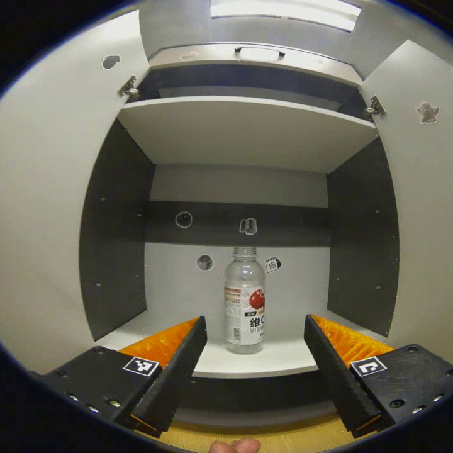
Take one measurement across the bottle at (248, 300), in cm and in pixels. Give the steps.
Real span ≈ 5.8 cm
Edges: (224, 300), (265, 300)
Apparent span = 265 - 224 = 41 px
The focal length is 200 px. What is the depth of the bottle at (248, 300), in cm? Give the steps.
Distance from the camera = focal length × real span / apparent span = 200 × 5.8 / 41 = 28.3 cm
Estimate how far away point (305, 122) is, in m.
0.30
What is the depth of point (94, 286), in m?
0.21
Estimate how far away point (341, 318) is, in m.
0.41
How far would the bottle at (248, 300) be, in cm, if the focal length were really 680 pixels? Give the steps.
Distance from the camera = focal length × real span / apparent span = 680 × 5.8 / 41 = 96.2 cm
